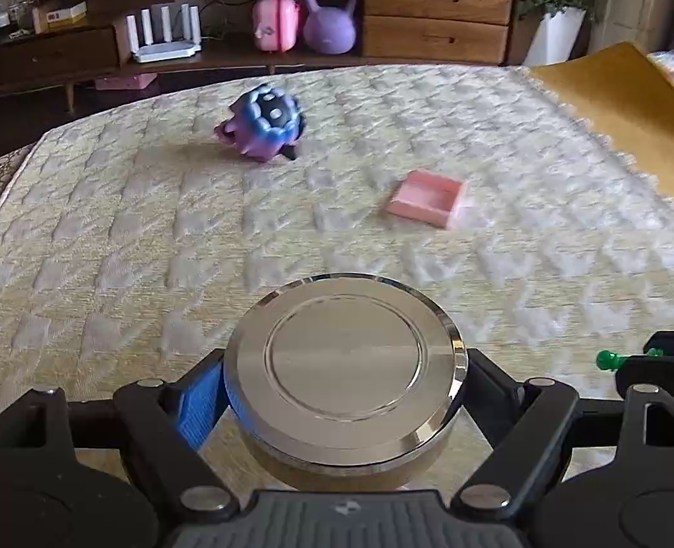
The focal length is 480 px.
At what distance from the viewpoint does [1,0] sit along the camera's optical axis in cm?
140.8

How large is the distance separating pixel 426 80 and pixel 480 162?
0.171 meters

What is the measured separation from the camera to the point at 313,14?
4.569ft

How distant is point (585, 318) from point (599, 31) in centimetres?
171.6

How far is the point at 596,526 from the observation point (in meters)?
0.050

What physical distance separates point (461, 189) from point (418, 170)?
0.112 ft

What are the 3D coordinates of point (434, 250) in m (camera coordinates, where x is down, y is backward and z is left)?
(-0.013, -0.269, -0.056)

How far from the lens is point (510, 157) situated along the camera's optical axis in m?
0.352

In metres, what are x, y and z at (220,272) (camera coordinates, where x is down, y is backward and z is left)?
(0.000, -0.252, 0.063)

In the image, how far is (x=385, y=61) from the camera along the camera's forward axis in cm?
145.3

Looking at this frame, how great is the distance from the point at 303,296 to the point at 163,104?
0.339 m

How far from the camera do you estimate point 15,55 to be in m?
1.324

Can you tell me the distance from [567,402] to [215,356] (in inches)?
3.89

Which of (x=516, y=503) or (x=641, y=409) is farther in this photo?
(x=641, y=409)

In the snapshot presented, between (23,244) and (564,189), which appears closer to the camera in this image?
(23,244)

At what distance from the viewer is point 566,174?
1.111ft

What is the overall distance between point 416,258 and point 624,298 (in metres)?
0.126

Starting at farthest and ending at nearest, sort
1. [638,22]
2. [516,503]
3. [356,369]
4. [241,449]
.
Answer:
1. [638,22]
2. [241,449]
3. [356,369]
4. [516,503]

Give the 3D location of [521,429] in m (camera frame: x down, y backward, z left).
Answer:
(0.029, -0.079, -0.033)

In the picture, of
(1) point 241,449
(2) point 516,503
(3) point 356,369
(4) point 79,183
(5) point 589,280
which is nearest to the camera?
(2) point 516,503

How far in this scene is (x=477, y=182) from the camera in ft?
1.058

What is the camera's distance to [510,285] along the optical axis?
0.815 feet

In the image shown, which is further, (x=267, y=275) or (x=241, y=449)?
(x=267, y=275)
